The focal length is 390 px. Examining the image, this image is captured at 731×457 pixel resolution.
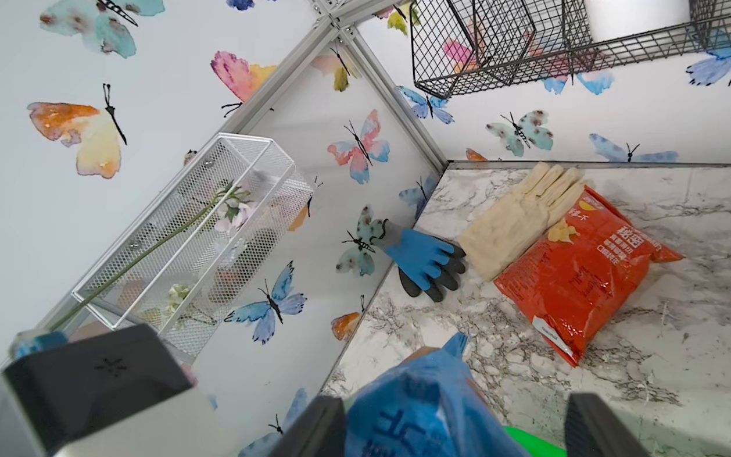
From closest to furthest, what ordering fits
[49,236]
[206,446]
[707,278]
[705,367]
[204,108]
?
1. [206,446]
2. [705,367]
3. [707,278]
4. [49,236]
5. [204,108]

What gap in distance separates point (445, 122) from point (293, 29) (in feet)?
1.12

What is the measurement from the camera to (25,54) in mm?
563

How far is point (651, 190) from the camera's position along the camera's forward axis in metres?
0.53

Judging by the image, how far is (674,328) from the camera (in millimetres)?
417

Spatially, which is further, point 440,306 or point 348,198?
point 348,198

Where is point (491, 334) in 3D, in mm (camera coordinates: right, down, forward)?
(197, 152, 586)

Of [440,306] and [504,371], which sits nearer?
[504,371]

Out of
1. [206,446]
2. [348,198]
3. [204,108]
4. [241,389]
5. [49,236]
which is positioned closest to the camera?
[206,446]

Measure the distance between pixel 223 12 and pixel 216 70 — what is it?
0.09 metres

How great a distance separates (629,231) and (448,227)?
376mm

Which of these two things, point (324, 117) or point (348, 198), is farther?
point (348, 198)

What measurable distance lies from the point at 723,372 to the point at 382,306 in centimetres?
54.4

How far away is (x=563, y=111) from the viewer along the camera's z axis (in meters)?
0.60

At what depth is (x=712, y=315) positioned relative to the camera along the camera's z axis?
0.40 meters

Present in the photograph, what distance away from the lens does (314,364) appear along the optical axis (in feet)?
2.71

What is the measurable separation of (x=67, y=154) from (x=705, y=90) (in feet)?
2.79

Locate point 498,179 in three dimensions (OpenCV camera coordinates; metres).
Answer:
(0.280, -0.094, 0.773)

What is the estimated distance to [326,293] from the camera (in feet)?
2.73

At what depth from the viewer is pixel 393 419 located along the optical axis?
97 millimetres

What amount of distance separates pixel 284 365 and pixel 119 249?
13.54 inches

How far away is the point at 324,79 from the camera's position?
777mm

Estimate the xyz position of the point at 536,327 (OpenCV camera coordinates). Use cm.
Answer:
(23.1, 12.4, 49.8)
